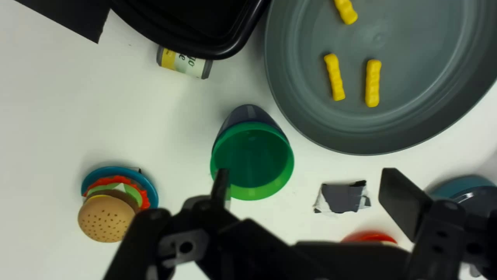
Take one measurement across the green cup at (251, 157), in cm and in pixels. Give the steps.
True size ≈ 9.0 cm
Edges: (220, 128), (282, 187)
Size in pixels = sqrt((282 - 220)^2 + (187 - 128)^2) = 86 px
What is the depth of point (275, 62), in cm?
29.6
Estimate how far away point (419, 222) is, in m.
0.121
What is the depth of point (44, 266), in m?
0.453
